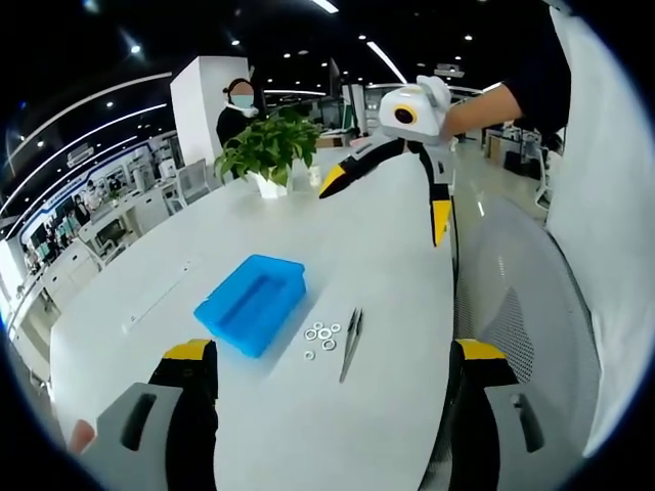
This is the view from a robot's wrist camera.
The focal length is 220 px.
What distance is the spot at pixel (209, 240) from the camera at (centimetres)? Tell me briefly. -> Looking through the camera, the spot at pixel (209, 240) is about 58.5 centimetres away.
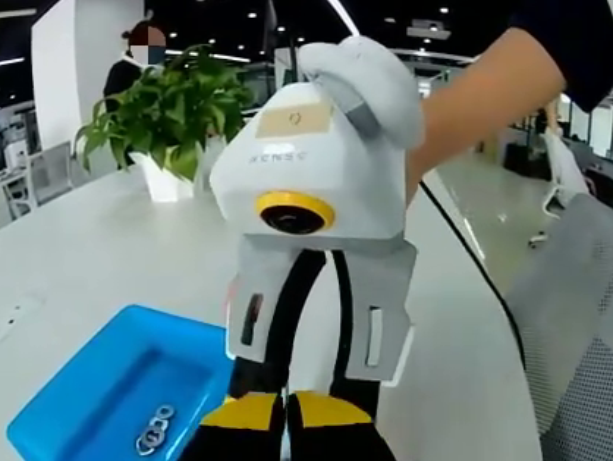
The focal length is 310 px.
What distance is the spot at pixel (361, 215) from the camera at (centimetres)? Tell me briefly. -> Looking through the camera, the spot at pixel (361, 215) is about 10.7 centimetres away.
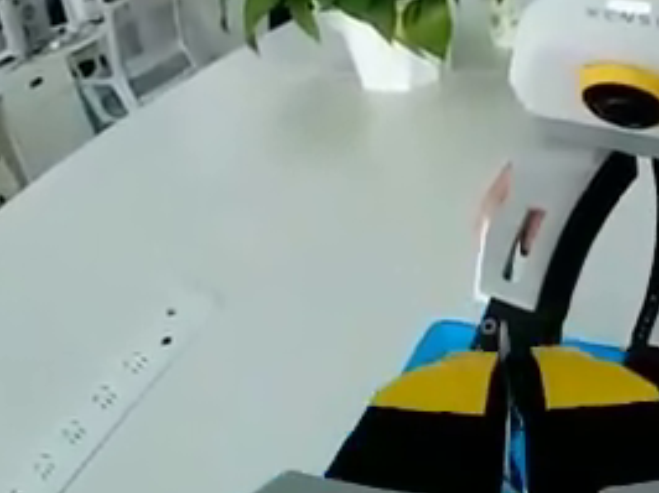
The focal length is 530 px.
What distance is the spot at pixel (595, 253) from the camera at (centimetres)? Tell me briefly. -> Looking through the camera, the spot at pixel (595, 253) is about 33.8 centimetres away.
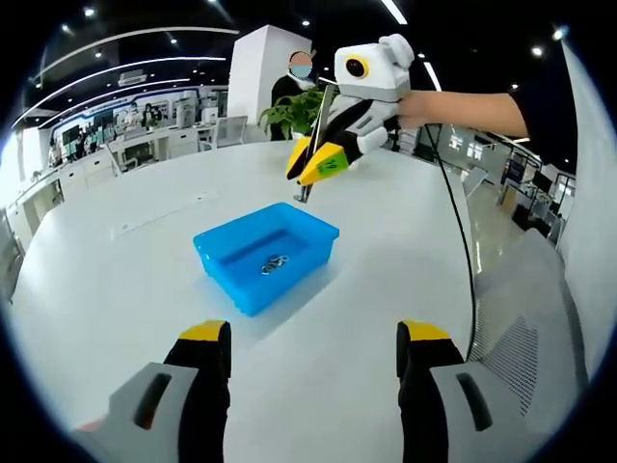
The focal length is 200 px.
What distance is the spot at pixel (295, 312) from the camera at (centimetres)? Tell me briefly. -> Looking through the camera, the spot at pixel (295, 312) is about 22.3 centimetres away.
